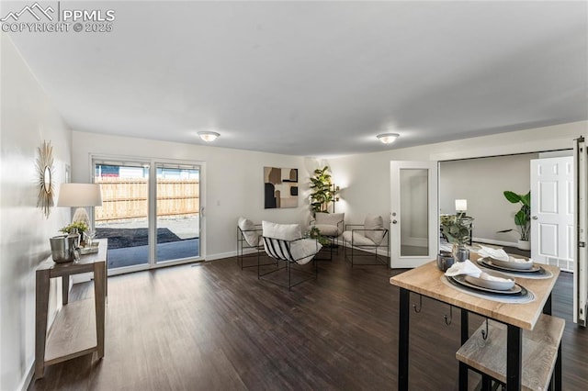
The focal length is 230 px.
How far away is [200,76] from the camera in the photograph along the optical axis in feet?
6.28

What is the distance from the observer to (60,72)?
74.0 inches

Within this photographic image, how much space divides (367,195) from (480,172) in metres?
3.32

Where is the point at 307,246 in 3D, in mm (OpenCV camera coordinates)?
(212, 810, 3725)

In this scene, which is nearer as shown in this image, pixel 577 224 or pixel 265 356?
pixel 265 356

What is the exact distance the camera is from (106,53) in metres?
1.60

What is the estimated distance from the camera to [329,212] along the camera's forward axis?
6.71 metres

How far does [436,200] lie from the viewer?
14.3 ft

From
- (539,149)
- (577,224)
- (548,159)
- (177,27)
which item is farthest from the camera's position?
(548,159)

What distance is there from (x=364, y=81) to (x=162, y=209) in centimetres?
418

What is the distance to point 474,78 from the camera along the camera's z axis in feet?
6.35

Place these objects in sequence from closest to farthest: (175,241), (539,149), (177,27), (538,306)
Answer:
(538,306)
(177,27)
(539,149)
(175,241)

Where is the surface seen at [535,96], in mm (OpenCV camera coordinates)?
(2365, -969, 2299)

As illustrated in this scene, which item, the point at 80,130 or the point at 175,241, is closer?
the point at 80,130

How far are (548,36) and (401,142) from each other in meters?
3.05

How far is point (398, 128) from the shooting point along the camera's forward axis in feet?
11.4

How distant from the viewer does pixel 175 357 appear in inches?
79.4

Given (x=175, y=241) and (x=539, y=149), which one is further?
(x=175, y=241)

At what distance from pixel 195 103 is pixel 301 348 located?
104 inches

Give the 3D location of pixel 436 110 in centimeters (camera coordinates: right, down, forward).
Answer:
(165, -98, 271)

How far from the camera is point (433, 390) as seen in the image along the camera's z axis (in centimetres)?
167

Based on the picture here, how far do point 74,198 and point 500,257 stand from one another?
3846mm

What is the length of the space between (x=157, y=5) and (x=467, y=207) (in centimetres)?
774
